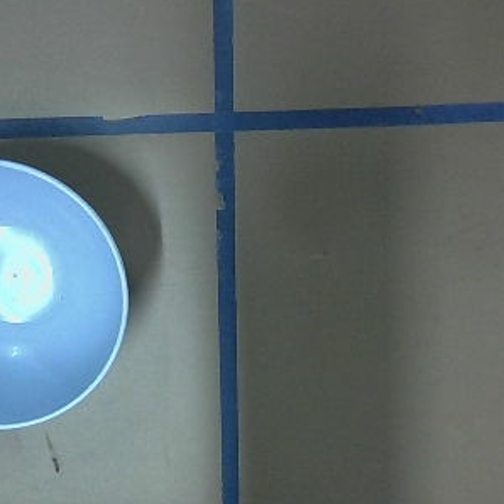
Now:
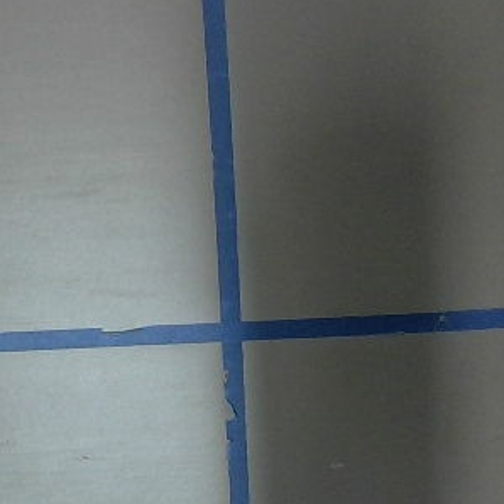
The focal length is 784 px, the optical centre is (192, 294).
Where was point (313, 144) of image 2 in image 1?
out of view
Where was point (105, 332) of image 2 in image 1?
[106, 120]
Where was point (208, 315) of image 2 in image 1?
[204, 105]
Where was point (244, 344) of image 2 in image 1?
[236, 134]
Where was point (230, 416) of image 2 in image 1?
[221, 206]
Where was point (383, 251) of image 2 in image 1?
[365, 44]
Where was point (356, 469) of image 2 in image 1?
[335, 259]
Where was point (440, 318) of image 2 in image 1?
[416, 112]
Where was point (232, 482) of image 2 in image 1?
[220, 272]
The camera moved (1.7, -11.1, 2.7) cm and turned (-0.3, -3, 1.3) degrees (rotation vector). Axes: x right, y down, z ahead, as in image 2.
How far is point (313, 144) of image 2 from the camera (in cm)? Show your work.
Same point in image 1: out of view, so can't triangulate
Depth by eye ~ 35.9 cm
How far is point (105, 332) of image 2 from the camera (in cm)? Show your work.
Same point in image 1: (106, 120)
Lens distortion: small
Corrected for the turn = (106, 120) rotated by (0.3, 3, -1.3) degrees = (143, 118)
Shift in y = 118 - 332 = -214 px
Pixels from centre = 118 - 294 = -176 px
Depth = (focal length * move down - pixels from centre * move ahead) / shift = (784 * (-11.1) - (-176) * 2.7) / (-214) = (-8702.4 - (-475.2)) / (-214) = -8227.2 / (-214) = 38.4 cm
